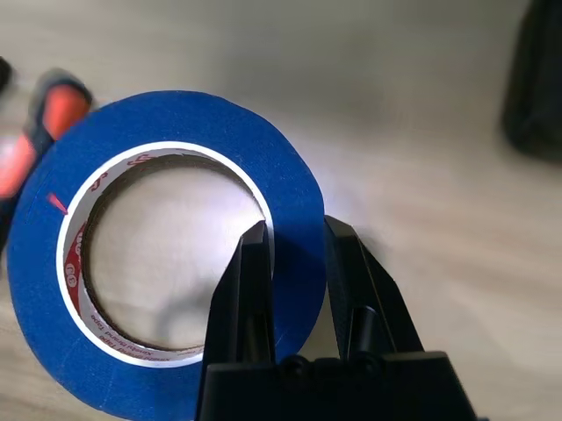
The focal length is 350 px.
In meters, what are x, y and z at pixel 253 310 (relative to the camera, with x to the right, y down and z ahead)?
(-0.006, 0.026, 0.090)

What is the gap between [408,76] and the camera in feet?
0.536

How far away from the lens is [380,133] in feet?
0.528

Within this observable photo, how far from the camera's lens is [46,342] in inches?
5.22

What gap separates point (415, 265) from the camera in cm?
15.6

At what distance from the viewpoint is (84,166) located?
0.136 meters

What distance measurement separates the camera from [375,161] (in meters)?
0.159

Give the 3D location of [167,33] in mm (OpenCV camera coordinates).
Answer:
(-49, -80, 155)

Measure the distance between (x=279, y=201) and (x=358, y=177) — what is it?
43 millimetres

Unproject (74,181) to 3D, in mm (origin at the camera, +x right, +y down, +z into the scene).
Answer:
(-80, -11, 136)

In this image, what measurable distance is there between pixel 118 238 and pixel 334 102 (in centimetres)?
12.1

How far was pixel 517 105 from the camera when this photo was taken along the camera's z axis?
165 millimetres

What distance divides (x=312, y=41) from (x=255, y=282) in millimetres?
120

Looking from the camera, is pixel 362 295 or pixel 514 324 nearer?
pixel 362 295

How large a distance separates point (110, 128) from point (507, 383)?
0.204 metres

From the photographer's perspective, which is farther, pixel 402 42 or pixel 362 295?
pixel 402 42

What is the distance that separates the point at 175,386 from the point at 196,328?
30 millimetres

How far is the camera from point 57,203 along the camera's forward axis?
135 mm

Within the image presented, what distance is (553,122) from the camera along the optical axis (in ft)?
0.526

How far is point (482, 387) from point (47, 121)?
225 mm
